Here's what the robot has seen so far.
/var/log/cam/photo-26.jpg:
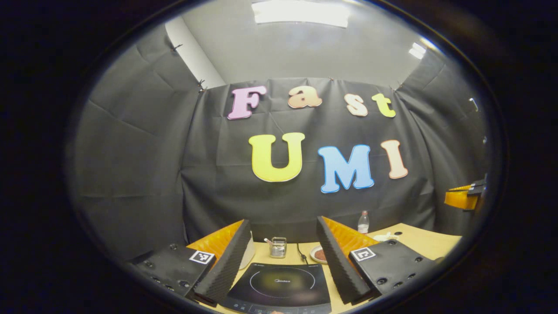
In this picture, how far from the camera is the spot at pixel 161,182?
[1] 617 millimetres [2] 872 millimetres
1
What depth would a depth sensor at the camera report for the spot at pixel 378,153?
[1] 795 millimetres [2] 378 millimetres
1
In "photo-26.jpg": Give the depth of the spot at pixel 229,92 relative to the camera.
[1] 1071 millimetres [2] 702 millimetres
1
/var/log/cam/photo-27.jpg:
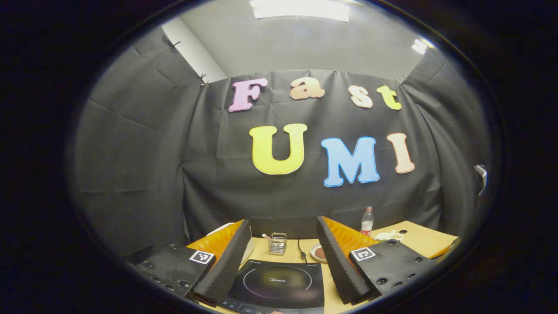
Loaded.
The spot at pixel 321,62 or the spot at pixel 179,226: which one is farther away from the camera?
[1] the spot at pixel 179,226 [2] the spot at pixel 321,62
2
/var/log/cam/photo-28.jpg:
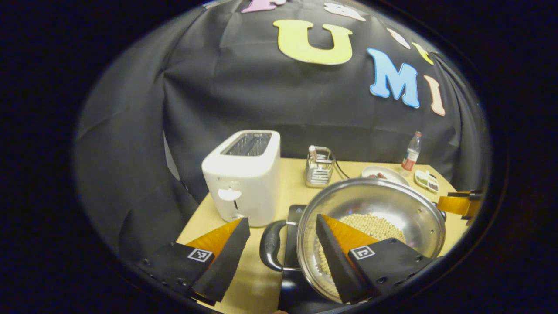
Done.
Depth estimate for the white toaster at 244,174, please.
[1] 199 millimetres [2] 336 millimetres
1
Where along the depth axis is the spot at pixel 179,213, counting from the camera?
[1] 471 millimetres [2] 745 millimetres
1
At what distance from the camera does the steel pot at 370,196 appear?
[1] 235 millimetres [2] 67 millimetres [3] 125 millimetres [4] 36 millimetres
1
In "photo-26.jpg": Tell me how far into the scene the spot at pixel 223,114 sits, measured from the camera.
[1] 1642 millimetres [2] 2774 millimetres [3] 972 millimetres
3
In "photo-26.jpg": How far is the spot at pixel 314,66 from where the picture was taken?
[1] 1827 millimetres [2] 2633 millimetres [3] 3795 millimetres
1
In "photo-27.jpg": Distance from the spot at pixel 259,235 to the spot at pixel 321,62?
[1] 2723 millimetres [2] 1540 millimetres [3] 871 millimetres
1
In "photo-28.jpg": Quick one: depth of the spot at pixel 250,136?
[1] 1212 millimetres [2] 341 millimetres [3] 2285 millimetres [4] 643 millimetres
2
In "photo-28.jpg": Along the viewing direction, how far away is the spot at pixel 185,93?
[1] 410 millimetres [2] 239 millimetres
1
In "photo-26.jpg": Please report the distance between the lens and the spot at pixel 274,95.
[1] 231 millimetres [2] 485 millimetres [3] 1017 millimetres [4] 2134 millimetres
3
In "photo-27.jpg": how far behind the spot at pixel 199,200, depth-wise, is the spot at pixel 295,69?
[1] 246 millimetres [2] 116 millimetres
1
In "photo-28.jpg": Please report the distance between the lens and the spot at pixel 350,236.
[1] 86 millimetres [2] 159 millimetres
1
